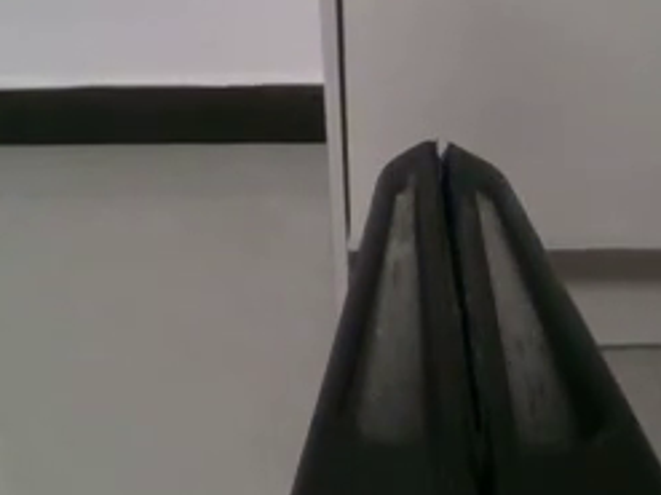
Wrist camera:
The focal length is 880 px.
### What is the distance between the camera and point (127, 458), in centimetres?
64.8

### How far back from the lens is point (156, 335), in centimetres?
70.7

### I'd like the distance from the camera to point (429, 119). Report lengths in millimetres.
500

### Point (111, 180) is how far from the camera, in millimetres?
795

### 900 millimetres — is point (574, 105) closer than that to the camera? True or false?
True.

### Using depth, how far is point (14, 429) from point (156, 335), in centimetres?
12.5

